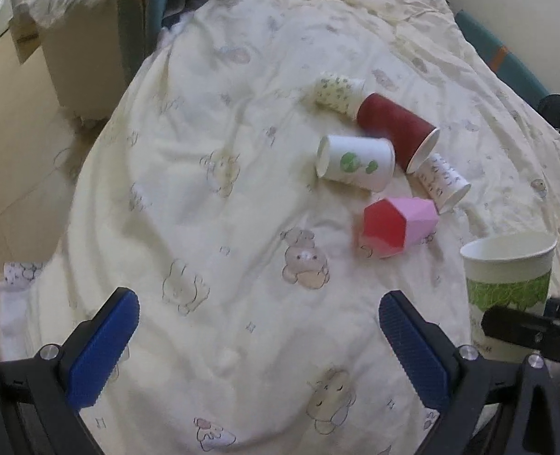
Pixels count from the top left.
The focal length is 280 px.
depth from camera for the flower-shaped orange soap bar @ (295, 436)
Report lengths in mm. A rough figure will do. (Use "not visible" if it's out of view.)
not visible

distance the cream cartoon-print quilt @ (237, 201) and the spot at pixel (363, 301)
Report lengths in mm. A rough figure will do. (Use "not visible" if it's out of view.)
171 mm

